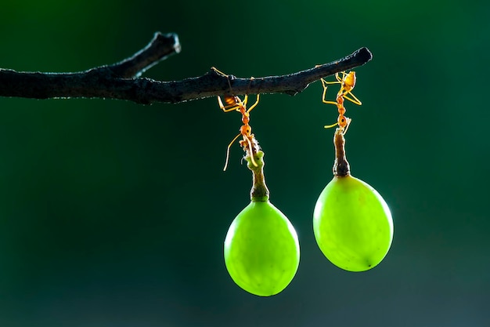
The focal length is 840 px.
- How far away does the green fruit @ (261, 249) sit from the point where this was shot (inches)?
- around 4 in
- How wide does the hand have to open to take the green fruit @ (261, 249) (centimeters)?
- around 1 cm
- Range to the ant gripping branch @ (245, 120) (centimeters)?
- around 12 cm
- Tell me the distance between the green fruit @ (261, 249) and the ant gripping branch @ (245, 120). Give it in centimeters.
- around 2 cm
